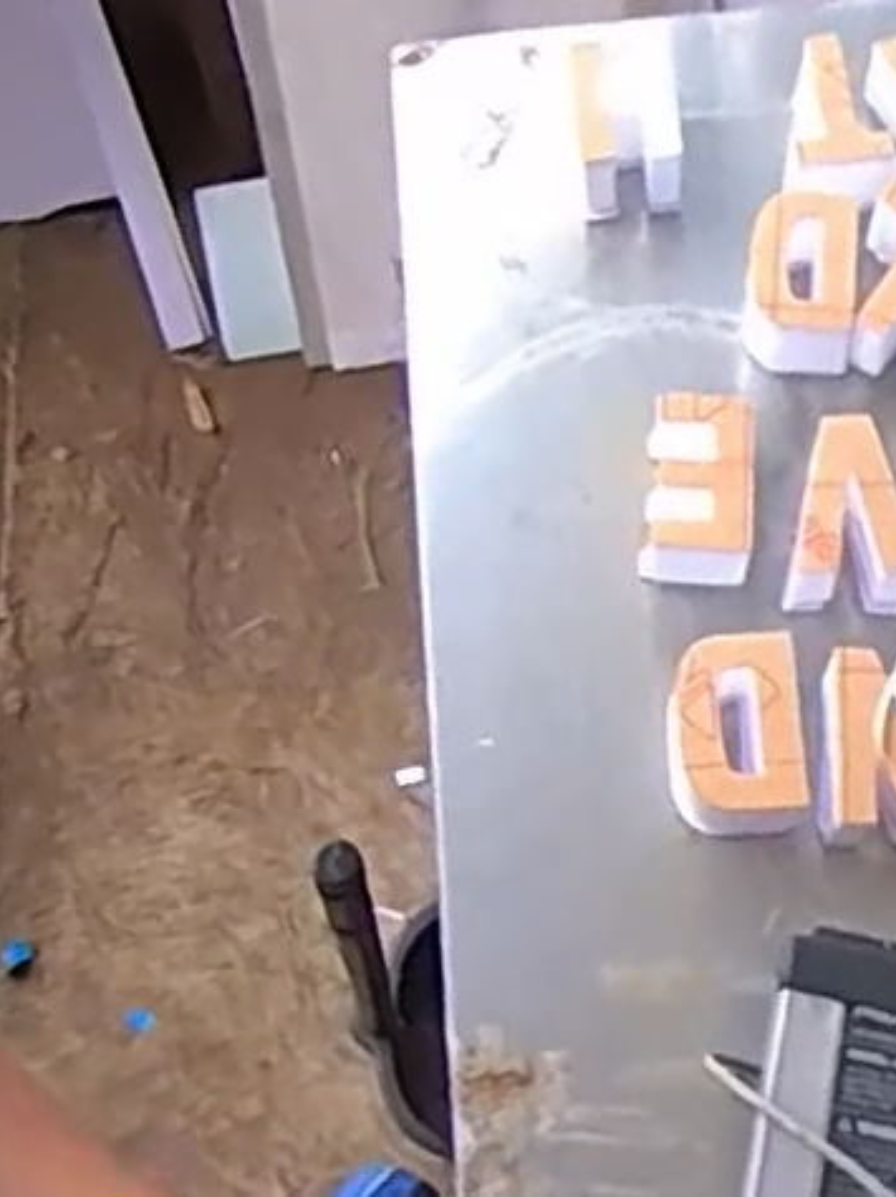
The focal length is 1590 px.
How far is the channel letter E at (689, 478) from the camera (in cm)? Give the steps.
Edge pixels: (708, 393), (692, 585)
Real size: about 9.4 cm
Apparent size = sqrt((708 - 692)^2 + (585 - 393)^2) = 193 px
Depth = focal length * real size / apparent size = 1590 * 9.4 / 193 = 77.4 cm
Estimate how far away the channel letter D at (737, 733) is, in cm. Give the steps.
Edge pixels: (737, 633), (737, 836)
Real size: about 9.2 cm
Apparent size = 836 - 633 = 203 px
Depth = focal length * real size / apparent size = 1590 * 9.2 / 203 = 72.1 cm
